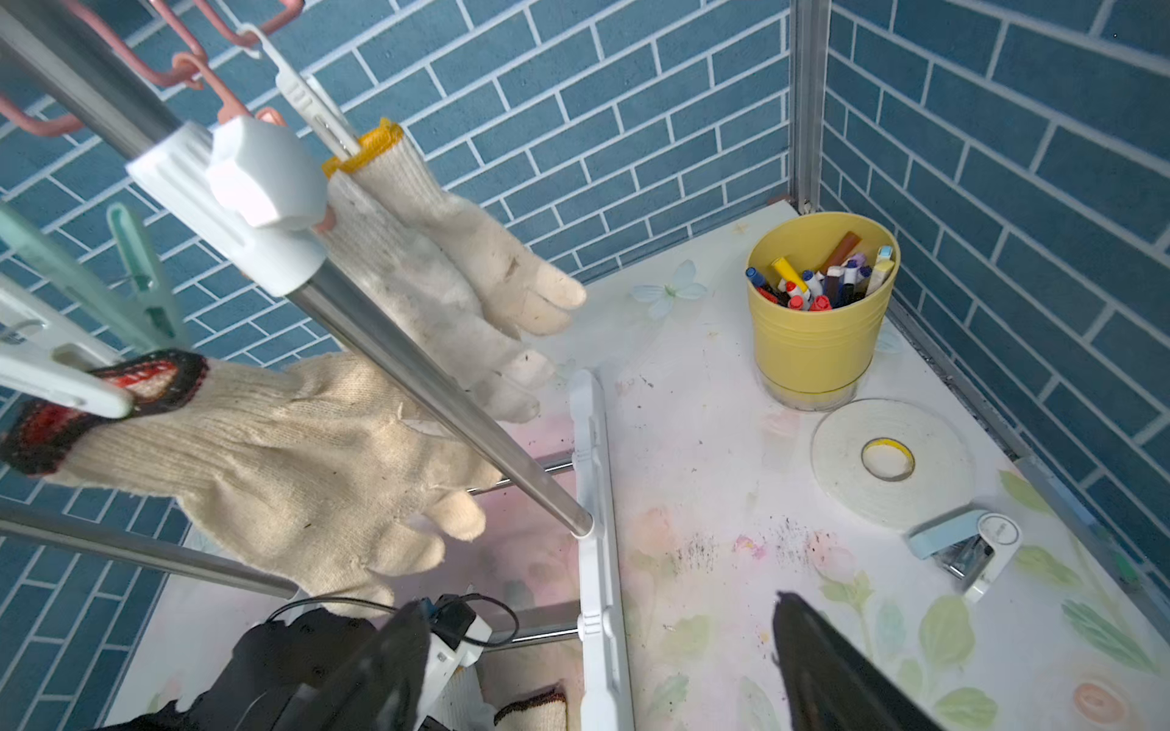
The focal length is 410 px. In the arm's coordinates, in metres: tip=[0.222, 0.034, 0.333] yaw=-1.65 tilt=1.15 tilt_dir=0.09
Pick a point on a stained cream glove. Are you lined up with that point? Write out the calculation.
Stained cream glove: pixel (290, 463)
Going straight down, the gripper lands at: (734, 687)
Error right in the image ≈ -0.185 m
Error up in the image ≈ 0.081 m
Image right, in the arm's axes = (cos(yaw), sin(yaw)) = (cos(-1.65), sin(-1.65)) = (-0.079, -0.997)
Image up, in the arm's axes = (-sin(yaw), cos(yaw)) = (0.997, -0.079)
Move = error right × image right + error up × image up = -0.185 × (-0.079, -0.997) + 0.081 × (0.997, -0.079) = (0.095, 0.178) m
Target = tip + move = (0.222, 0.034) + (0.095, 0.178) = (0.317, 0.212) m
Distance to move = √(0.095² + 0.178²) = 0.202 m
Lined up (within 0.02 m)? 0.202 ≥ 0.02, so no
